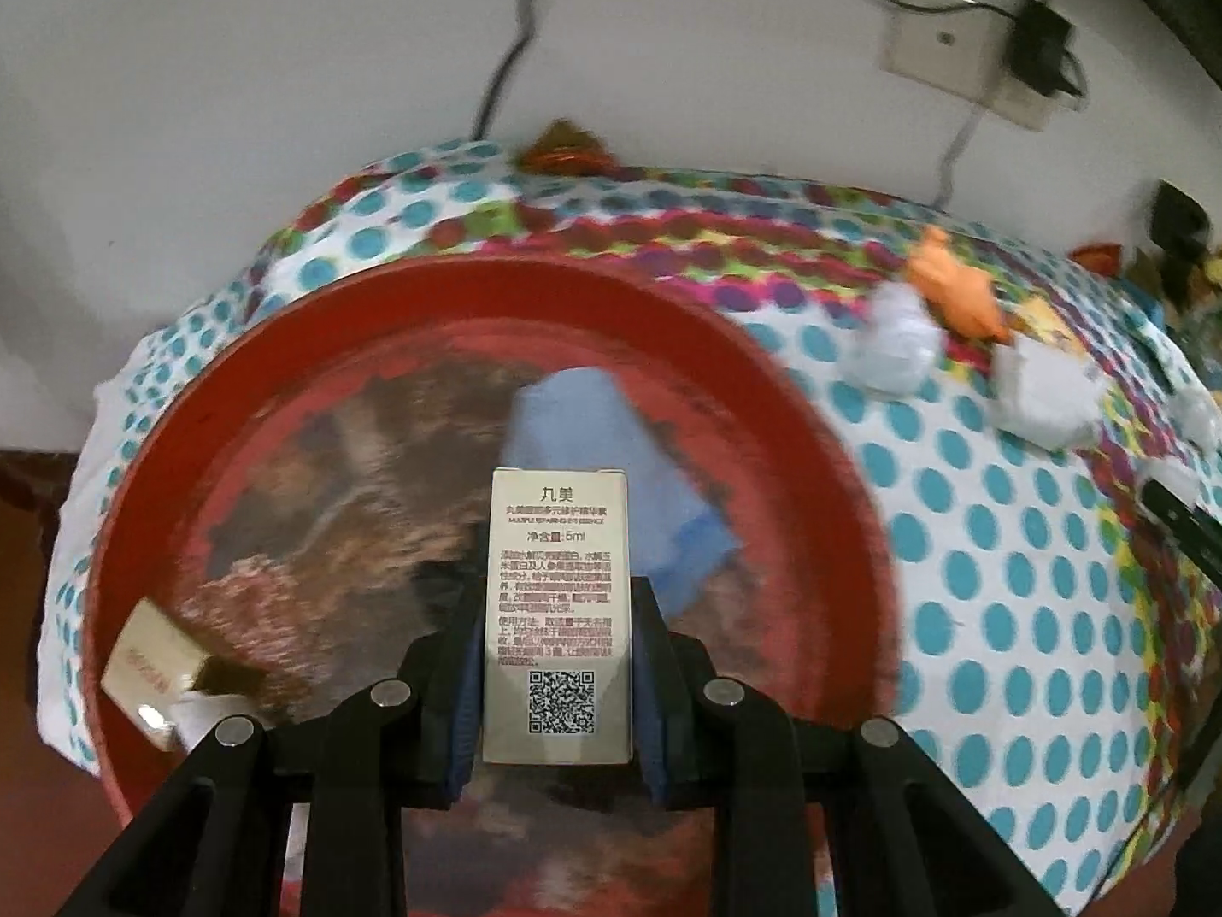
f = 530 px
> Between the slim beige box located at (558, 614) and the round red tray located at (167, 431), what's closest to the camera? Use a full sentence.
Comparing the slim beige box located at (558, 614) and the round red tray located at (167, 431), the smaller distance from the camera belongs to the slim beige box.
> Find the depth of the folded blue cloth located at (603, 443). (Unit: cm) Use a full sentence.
The folded blue cloth located at (603, 443) has a depth from the camera of 18.2 centimeters.
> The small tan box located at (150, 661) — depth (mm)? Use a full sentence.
Looking through the camera, the small tan box located at (150, 661) is about 138 millimeters away.
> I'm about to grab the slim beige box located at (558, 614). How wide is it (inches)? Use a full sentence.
The slim beige box located at (558, 614) measures 1.1 inches across.
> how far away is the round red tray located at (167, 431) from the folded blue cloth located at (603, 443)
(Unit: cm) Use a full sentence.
The round red tray located at (167, 431) lies at a distance from the folded blue cloth located at (603, 443) of about 20.4 centimeters.
